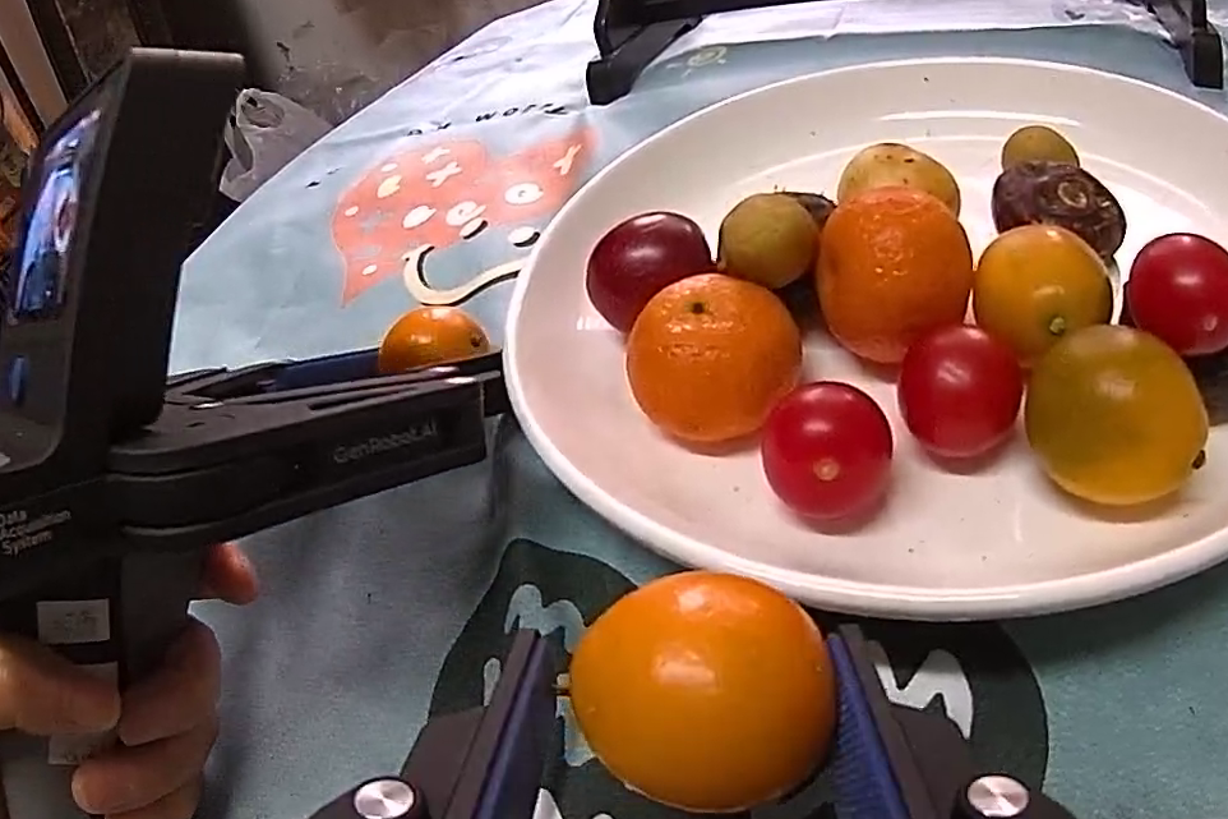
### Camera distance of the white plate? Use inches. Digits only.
6.4

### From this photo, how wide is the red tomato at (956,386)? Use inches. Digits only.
1.2

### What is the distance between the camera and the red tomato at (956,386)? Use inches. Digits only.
6.5

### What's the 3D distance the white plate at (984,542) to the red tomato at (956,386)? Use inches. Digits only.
1.4

